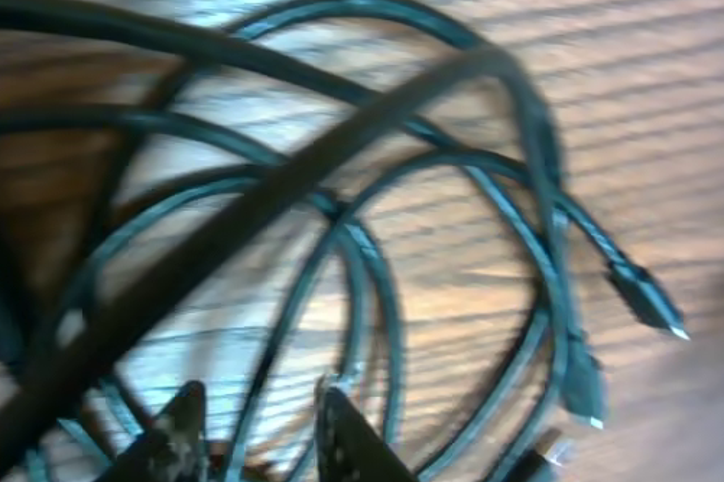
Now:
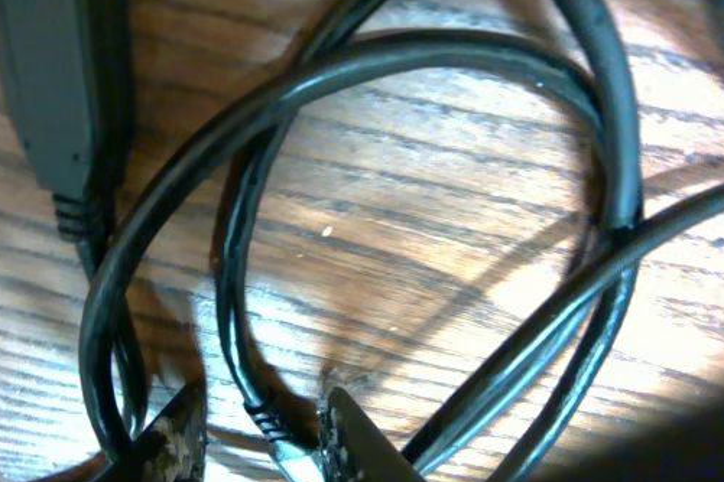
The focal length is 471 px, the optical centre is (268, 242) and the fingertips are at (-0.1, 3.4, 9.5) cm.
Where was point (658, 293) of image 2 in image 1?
[406, 275]
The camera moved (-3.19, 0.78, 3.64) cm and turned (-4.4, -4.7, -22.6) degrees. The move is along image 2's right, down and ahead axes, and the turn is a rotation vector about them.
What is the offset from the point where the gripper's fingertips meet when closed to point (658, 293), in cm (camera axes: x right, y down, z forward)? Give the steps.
Same point in image 1: (406, 275)
Lens distortion: small
Corrected for the turn = (406, 275) rotated by (4.4, 4.7, 22.6) degrees = (430, 299)
Disparity in x = 430 − 658 = -228 px
Pixels from centre = 430 − 268 = 162 px
Depth = (focal length × move right − pixels from centre × move ahead) ÷ disparity = (471 × (-3.19) − 162 × 3.64) ÷ (-228) = (-1502.49 − 589.68) ÷ (-228) = -2092.17 ÷ (-228) = 9.2 cm
Right of the camera = (x − centre x) × depth ÷ focal length = (658 − 268) × 9.2 ÷ 471 = 7.6 cm
Down from the camera = (y − centre y) × depth ÷ focal length = (293 − 242) × 9.2 ÷ 471 = 1.0 cm
From the fingertips = (right, down, depth) − fingertips = (7.6, 1.0, 9.2) − (-0.1, 3.4, 9.5) = (7.7, -2.4, -0.3) cm
Between the fingers? no
